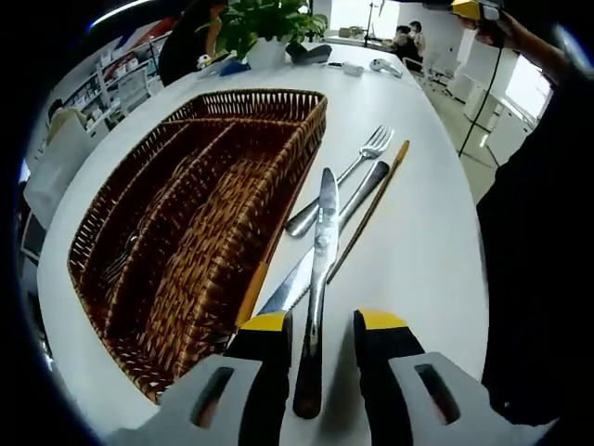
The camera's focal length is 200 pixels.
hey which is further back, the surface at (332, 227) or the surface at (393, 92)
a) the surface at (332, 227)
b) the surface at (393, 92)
b
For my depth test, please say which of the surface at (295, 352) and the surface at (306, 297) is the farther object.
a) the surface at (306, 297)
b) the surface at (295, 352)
a
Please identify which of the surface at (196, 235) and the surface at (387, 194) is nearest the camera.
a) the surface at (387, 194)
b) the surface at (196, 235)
b
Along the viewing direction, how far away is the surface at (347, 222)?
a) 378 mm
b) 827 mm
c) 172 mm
c
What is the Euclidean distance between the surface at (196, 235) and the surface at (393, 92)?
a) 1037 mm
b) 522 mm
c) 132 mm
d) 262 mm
b
